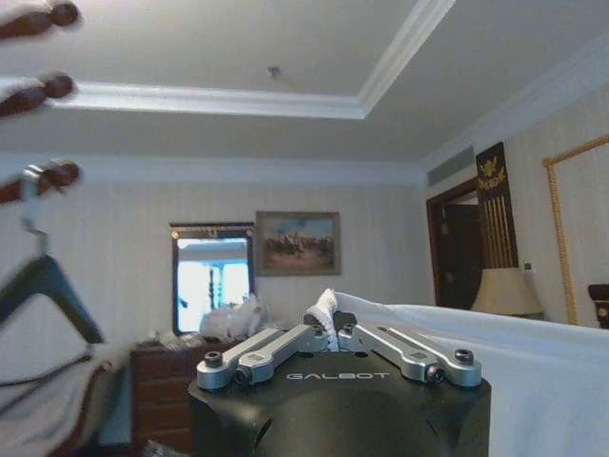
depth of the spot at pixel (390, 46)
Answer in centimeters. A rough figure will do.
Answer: About 220cm from the camera.
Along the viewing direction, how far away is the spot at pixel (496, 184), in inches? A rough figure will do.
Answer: About 112in from the camera.
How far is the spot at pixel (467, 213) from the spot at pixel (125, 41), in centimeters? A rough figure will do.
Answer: The distance is about 308cm.
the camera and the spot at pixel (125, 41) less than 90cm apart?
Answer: nope
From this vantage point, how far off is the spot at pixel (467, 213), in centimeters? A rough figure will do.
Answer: 356cm from the camera.
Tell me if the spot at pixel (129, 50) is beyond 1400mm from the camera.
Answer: yep
